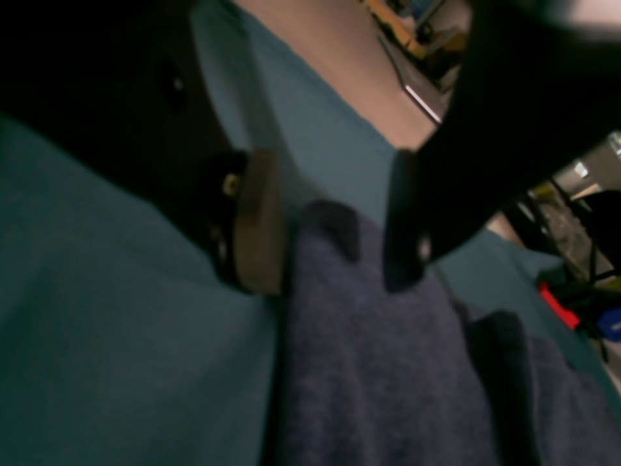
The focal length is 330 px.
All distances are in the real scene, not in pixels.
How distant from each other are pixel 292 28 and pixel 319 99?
0.365 ft

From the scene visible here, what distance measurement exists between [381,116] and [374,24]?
1.860 feet

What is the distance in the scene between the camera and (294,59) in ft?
0.800

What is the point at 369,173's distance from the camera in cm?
23.1

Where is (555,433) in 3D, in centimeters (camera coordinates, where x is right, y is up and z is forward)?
(13.6, -11.1, 18.5)

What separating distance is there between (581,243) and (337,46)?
89.3 centimetres

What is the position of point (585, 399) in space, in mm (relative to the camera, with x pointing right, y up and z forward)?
(216, -130, 261)

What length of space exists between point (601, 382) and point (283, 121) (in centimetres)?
43.5

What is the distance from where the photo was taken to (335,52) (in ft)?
1.226

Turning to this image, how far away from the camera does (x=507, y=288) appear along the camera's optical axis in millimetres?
324

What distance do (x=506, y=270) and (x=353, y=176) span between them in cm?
25.7

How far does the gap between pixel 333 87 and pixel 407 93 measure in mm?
370

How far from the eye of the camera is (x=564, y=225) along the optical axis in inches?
32.96

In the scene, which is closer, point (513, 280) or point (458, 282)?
point (458, 282)

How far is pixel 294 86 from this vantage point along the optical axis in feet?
0.725

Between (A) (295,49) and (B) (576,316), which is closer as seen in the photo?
(A) (295,49)

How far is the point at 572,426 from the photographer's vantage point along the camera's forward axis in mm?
210

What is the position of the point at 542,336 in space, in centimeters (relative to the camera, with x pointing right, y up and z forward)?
(21.5, -9.6, 30.9)

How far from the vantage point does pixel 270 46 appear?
9.04 inches

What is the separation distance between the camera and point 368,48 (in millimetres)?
552
